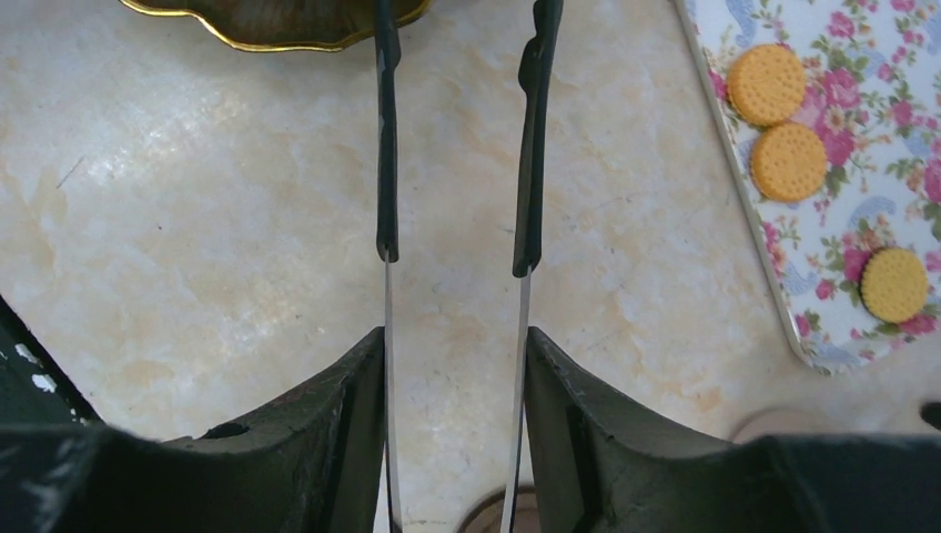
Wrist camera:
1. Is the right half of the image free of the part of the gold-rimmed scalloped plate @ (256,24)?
yes
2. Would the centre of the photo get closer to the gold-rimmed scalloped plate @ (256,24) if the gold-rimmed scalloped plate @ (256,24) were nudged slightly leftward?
no
